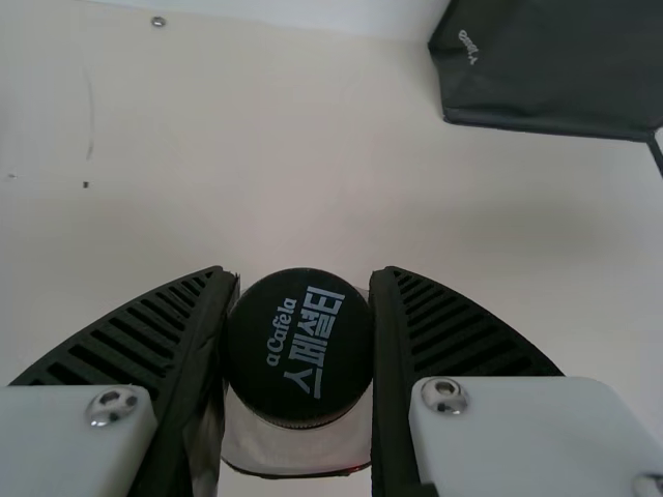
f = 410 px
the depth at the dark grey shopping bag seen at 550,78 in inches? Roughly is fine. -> Close to 17 inches.
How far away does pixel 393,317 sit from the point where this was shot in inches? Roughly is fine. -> Roughly 4 inches.
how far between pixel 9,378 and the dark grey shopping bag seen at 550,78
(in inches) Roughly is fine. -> About 21 inches, straight-line.
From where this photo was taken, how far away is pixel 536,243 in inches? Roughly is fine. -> About 17 inches from the camera.
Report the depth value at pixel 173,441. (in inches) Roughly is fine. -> The depth is 3 inches.
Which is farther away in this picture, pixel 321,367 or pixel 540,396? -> Pixel 321,367, I'd say.
